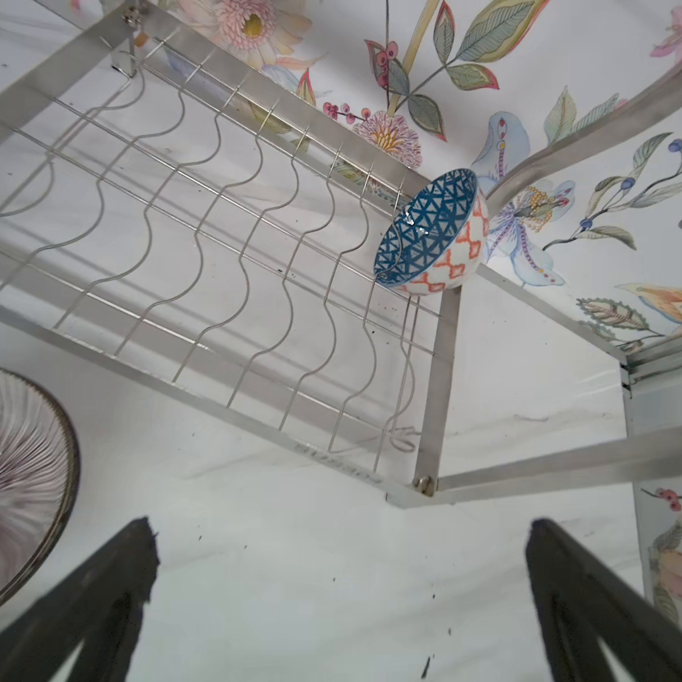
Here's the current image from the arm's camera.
Input: Report the blue floral bowl near [445, 207]'s offset above or below the gripper's aim line in the gripper's frame. Give it in m. Leave out the unit. Count up as positive.
Output: 0.016
Input: gripper to the blue floral bowl near [445, 207]: go left or go right?
Output: right
Input: After a 0.1 m push forward along its pointing axis, is the end effector still shy of the blue floral bowl near [445, 207]?
Output: Yes.
